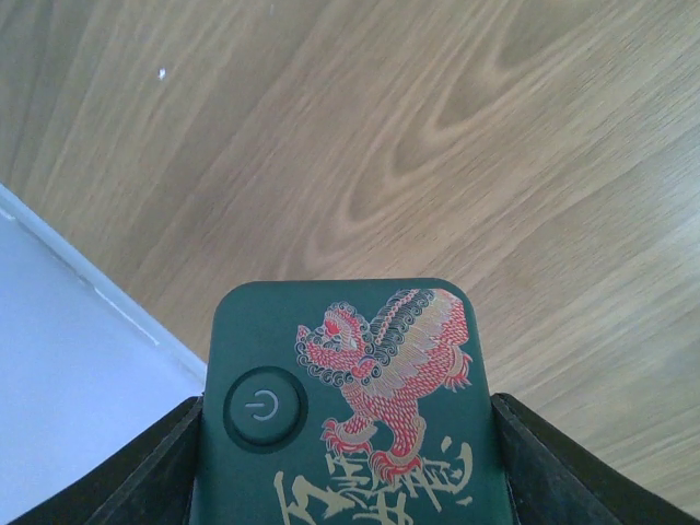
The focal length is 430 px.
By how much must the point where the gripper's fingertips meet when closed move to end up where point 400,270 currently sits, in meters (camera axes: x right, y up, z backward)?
(0.022, 0.033, -0.090)

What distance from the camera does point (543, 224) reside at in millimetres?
165

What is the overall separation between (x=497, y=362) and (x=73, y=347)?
223 mm

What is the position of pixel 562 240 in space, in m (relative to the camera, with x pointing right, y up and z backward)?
(0.083, 0.010, -0.165)

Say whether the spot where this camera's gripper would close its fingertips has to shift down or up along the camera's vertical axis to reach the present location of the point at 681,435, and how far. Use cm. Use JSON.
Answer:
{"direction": "down", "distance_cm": 3.9}

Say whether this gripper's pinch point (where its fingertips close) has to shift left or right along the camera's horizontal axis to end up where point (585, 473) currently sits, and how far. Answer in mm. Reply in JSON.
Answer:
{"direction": "right", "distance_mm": 34}

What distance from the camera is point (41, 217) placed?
219 millimetres

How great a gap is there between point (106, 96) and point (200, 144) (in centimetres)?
4.8

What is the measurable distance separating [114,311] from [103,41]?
5.54 inches

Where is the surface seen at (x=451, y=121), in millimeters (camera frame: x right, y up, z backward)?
(38, 54, -159)

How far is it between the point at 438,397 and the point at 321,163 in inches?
4.73

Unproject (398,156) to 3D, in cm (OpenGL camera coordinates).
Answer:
(2.0, 4.3, -16.8)

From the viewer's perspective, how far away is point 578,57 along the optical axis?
0.142m

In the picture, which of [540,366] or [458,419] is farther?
[540,366]

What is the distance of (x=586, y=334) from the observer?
17.7 centimetres

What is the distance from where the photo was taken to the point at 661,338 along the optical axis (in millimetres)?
170

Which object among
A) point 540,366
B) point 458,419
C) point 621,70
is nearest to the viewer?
point 458,419

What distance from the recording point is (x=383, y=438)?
76 millimetres

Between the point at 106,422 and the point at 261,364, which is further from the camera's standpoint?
the point at 106,422

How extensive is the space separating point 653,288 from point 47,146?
27.2 centimetres

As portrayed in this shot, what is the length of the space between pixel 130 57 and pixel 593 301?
215 mm

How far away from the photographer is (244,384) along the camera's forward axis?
3.09 inches

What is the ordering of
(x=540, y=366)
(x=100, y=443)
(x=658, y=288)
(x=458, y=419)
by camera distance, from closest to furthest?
(x=458, y=419), (x=658, y=288), (x=540, y=366), (x=100, y=443)

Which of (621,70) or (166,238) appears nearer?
(621,70)

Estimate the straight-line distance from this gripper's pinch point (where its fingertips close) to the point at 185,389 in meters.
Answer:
0.184

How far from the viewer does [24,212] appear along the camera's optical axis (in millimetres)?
224

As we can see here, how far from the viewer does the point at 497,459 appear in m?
0.078
